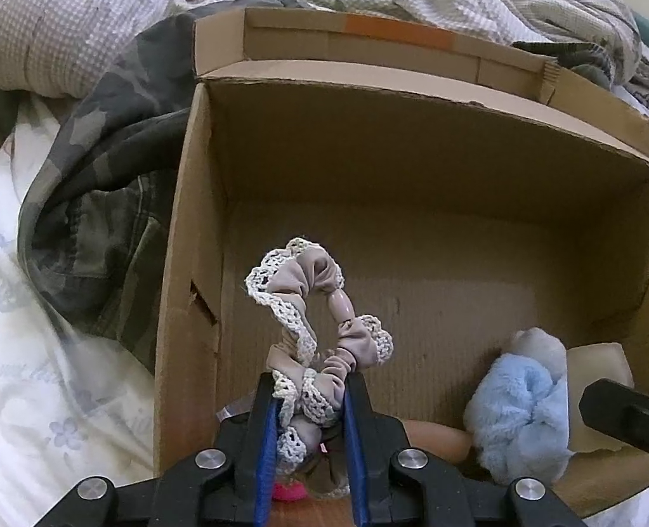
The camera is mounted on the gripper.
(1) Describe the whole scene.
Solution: An open cardboard box sits among fabric and bedding, with a camouflage cloth item to its left. A black gripper with blue inner pads is holding a pinkish-beige, lace-trimmed scrunchie over the box. A fluffy item and a pale block-like item are at the right side of the box.
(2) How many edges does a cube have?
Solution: Twelve
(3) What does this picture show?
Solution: A gripper holds a ruffled scrunchie with lace trim over an open cardboard box that has a few other items in it.
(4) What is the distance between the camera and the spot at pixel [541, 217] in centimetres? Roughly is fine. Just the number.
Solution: 26
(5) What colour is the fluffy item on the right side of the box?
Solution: Light blue and white
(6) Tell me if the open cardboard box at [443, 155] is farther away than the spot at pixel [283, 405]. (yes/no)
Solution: Yes
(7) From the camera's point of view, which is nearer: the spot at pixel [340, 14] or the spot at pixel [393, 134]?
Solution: spot at pixel [393, 134]
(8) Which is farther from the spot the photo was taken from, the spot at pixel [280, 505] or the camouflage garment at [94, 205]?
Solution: camouflage garment at [94, 205]
